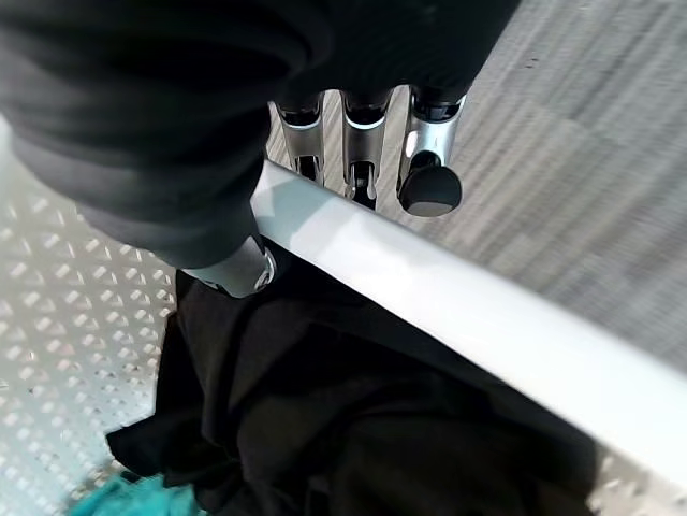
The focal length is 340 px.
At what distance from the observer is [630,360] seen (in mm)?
72

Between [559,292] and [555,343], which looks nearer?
[555,343]

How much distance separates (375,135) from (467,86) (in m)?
0.053

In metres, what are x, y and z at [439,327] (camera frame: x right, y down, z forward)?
(0.028, 0.013, 0.086)

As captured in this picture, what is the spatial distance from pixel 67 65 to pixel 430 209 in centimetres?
10.1

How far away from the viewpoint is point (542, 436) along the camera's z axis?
119mm

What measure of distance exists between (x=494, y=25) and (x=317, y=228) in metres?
0.058

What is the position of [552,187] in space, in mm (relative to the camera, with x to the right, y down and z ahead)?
(408, -158, 617)

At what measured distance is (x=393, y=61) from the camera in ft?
0.224

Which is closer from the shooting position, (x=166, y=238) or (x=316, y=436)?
(x=166, y=238)

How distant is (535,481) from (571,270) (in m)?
0.602

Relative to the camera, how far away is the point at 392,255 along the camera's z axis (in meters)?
0.090

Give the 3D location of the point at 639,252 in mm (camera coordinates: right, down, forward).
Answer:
(480, -35, 521)

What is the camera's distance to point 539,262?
638 millimetres

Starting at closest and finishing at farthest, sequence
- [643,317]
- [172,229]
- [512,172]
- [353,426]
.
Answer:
1. [172,229]
2. [353,426]
3. [643,317]
4. [512,172]

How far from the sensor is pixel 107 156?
46 mm

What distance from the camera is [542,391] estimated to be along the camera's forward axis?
3.02 inches

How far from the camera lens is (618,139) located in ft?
1.768

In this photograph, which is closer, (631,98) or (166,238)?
(166,238)

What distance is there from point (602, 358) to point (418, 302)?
4.0 cm

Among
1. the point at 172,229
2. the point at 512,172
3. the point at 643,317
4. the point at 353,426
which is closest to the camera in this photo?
the point at 172,229

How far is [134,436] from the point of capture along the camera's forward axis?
7.30 inches
